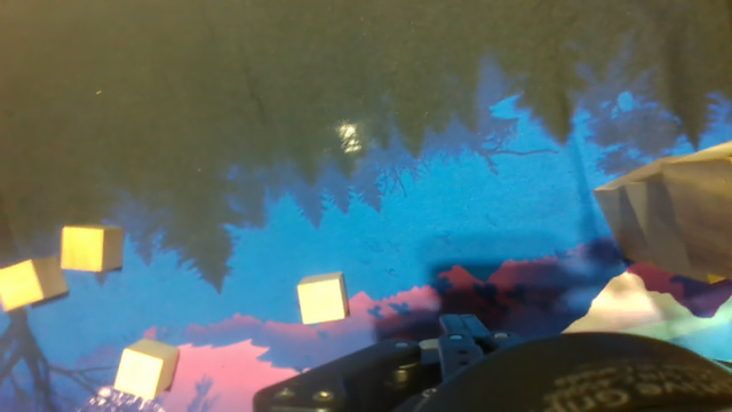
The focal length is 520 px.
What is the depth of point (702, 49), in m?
0.39
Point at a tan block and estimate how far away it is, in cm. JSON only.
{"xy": [93, 244], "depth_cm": 36.6}
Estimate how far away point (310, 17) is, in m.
0.39
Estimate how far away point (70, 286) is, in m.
0.40
